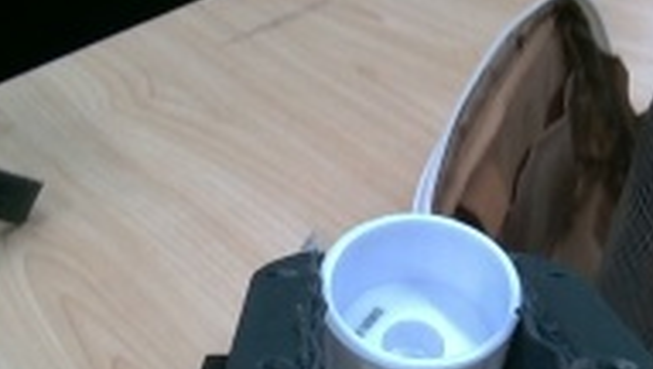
Question: Estimate depth: the spot at (15, 244).
Answer: around 36.9 cm

Question: depth from camera for the spot at (353, 346)
Answer: around 8.6 cm

Question: Tell me the distance between the camera and the spot at (52, 210).
Answer: around 38.7 cm

Question: Estimate the distance between the camera and the spot at (223, 319).
Answer: around 31.5 cm

